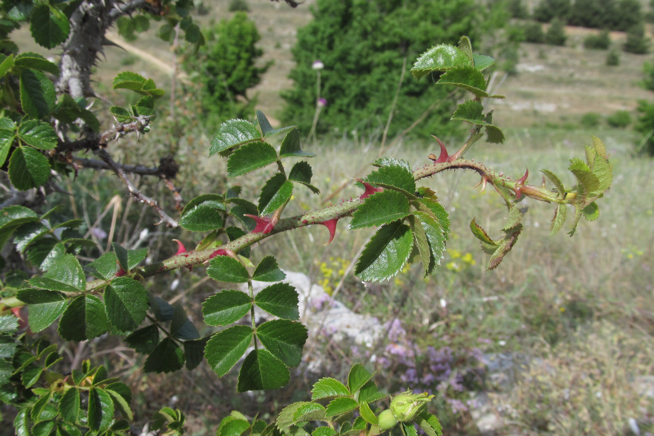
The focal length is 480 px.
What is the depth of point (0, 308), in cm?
17.6
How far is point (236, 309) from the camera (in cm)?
16.2
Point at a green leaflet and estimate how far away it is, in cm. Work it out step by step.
Pixel: (440, 60)
Edge pixels: (411, 69), (465, 54)
Apparent span = sqrt((465 - 411)^2 + (69 - 54)^2) = 56 px
Physical span: about 1.9 cm
Distance from the camera = focal length * physical span / apparent span = 480 * 1.9 / 56 = 16.3 cm
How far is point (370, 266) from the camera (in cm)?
14.7
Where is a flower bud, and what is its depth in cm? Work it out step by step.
Pixel: (409, 404)
Edge pixels: (393, 412), (432, 395)
Apparent span = sqrt((432 - 393)^2 + (412 - 395)^2) = 43 px
Physical span: about 1.3 cm
Distance from the camera = focal length * physical span / apparent span = 480 * 1.3 / 43 = 14.5 cm
